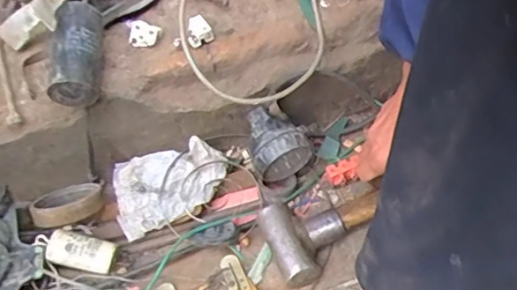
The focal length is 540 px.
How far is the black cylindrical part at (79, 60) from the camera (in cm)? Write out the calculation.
Edges: (79, 0), (73, 106)
Real size ≈ 11.5 cm
Size in pixels = sqrt((79 - 73)^2 + (106 - 0)^2) = 106 px
Depth = focal length * real size / size in pixels = 540 * 11.5 / 106 = 58.6 cm
